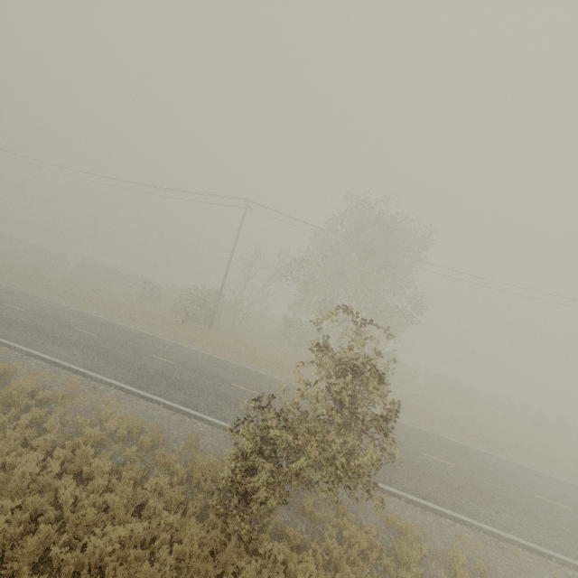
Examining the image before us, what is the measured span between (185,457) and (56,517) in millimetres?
3457

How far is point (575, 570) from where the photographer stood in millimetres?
9477

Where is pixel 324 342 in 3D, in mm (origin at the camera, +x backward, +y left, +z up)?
(-8734, -1078, -1624)

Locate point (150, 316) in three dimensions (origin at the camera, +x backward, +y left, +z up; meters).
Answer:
(-24.31, 11.66, -2.32)

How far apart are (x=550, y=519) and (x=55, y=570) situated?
16.6 meters

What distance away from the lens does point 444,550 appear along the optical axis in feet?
28.8

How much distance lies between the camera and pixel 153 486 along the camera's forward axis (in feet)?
25.3

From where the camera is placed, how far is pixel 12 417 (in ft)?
29.2

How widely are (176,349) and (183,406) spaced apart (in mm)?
6979

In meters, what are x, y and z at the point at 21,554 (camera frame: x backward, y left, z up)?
(-5.56, 5.15, -5.10)

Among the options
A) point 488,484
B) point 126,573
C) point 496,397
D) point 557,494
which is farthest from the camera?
point 496,397

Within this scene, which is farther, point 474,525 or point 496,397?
point 496,397

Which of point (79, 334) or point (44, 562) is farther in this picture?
point (79, 334)

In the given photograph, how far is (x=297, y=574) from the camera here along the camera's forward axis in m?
6.73

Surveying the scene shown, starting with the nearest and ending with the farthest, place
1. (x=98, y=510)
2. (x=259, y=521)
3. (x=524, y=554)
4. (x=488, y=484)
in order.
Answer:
(x=98, y=510)
(x=259, y=521)
(x=524, y=554)
(x=488, y=484)

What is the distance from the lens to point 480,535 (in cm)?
983

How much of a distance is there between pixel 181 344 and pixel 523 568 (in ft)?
61.9

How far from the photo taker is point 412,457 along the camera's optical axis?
43.6ft

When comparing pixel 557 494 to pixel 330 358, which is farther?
pixel 557 494

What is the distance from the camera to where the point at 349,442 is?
7.93m
